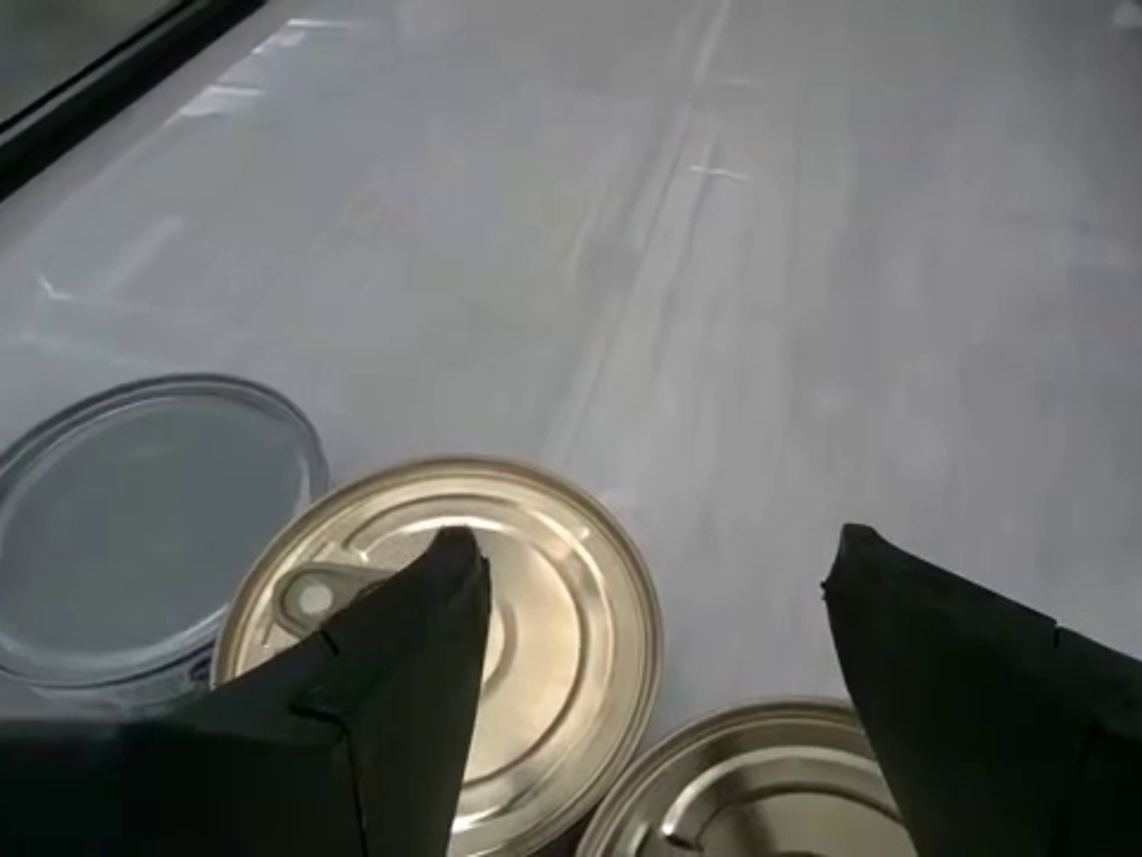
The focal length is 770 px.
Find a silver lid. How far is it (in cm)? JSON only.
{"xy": [129, 510], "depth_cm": 18.2}
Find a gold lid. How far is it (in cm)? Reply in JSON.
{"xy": [534, 584], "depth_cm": 16.0}
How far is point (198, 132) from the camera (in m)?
0.346
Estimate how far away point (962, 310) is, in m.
0.275
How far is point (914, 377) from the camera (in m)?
0.254
